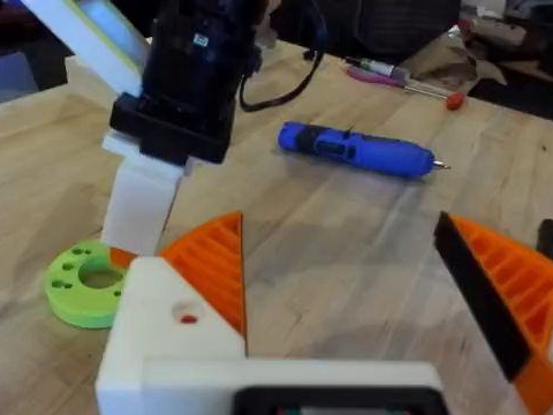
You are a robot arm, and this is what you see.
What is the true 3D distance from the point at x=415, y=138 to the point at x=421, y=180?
roughly 12.7 cm
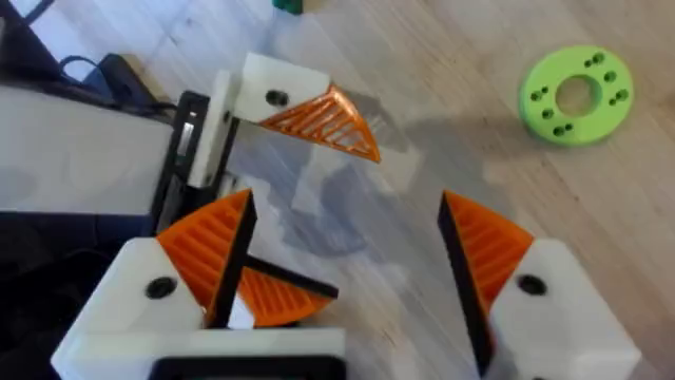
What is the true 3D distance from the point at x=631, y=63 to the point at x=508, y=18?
roughly 11.5 cm
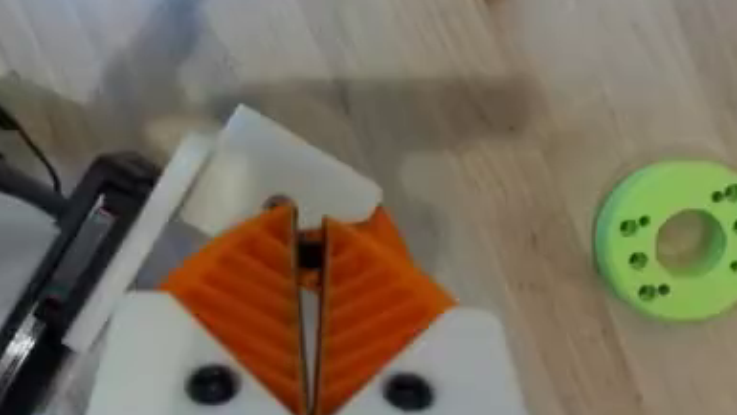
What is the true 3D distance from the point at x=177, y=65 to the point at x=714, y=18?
roughly 29.1 cm
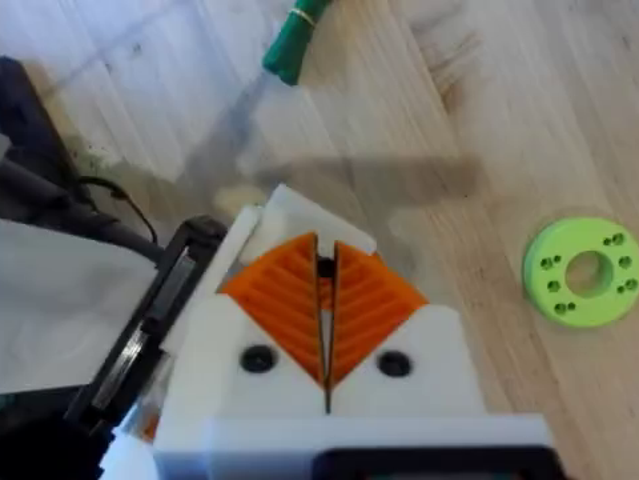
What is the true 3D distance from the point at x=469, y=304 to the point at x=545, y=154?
roughly 13.5 cm
